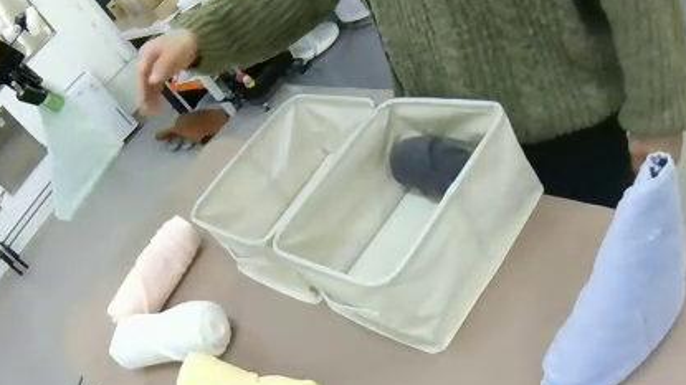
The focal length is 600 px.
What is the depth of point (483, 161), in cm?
67.7
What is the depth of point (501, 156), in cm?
70.0
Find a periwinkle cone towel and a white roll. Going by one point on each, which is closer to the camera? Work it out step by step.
Periwinkle cone towel: at (630, 304), depth ~ 53.2 cm
White roll: at (147, 339), depth ~ 87.3 cm
Comparison: 53.2 < 87.3
Answer: periwinkle cone towel
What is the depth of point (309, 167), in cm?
103.6
